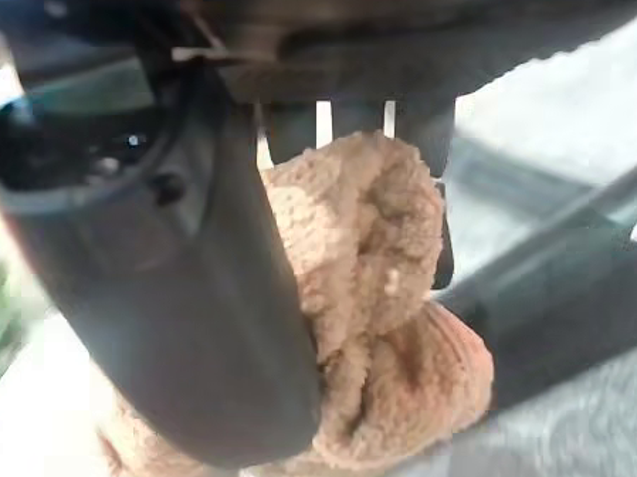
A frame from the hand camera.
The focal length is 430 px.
Q1. Which is further into the scene, the surface at (390, 78) or the surface at (329, 344)?
A1. That would be the surface at (329, 344).

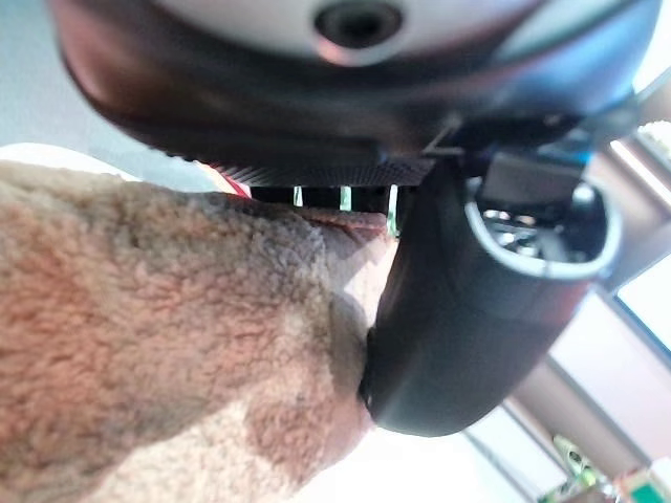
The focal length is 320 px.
Q2. Which is further into the scene, the surface at (255, 367) or the surface at (306, 97)?
A2. That would be the surface at (255, 367).

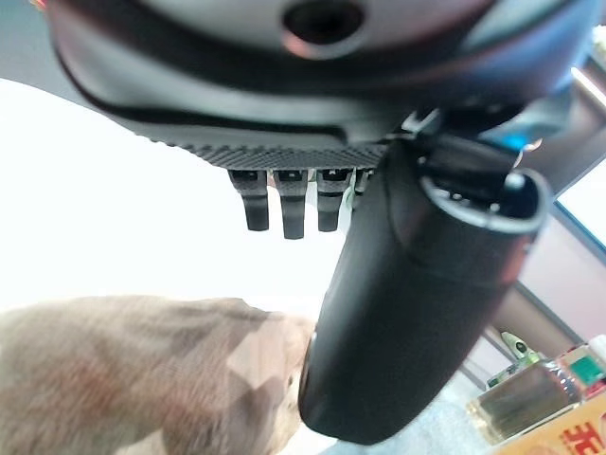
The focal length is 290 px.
Q3. Which is further into the scene, the surface at (19, 326) or the surface at (351, 245)?
A3. That would be the surface at (19, 326).

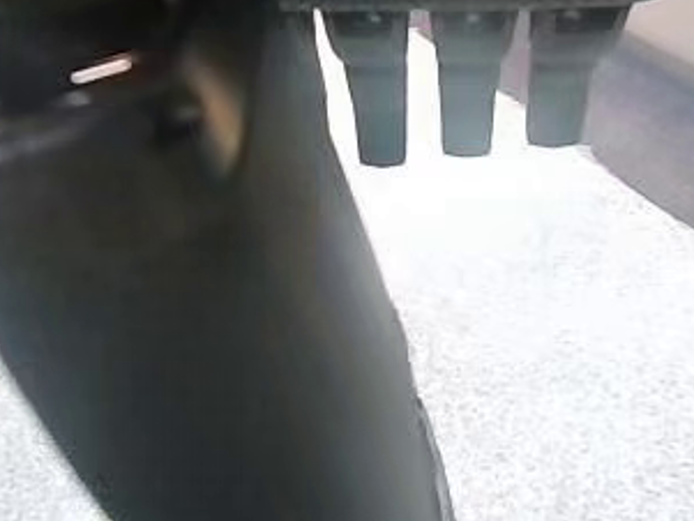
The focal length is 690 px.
Q4. Which is further into the scene, the surface at (49, 473) or the surface at (49, 17)?
A4. That would be the surface at (49, 473).

